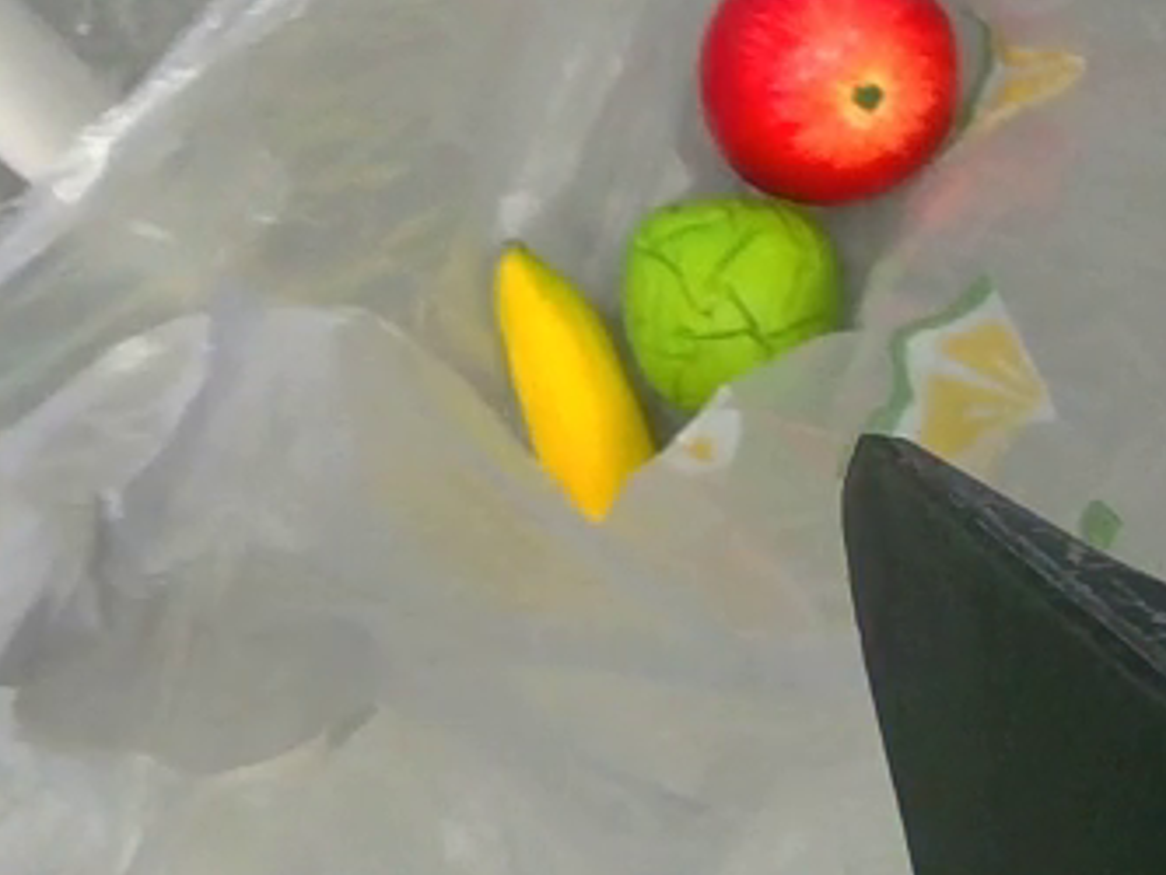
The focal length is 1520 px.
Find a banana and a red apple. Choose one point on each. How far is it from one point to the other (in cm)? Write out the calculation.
Banana: at (561, 355), depth ≈ 47.1 cm
Red apple: at (828, 50), depth ≈ 43.0 cm
Gap across the image ≈ 11.5 cm
Depth gap = 47.1 - 43.0 = 4.1 cm
Straight-line distance = √(gap across the image² + depth gap²) = √(11.5² + 4.1²) = 12.2 cm
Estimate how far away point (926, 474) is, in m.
0.128
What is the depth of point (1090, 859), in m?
0.091
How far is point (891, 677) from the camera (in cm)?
13.3
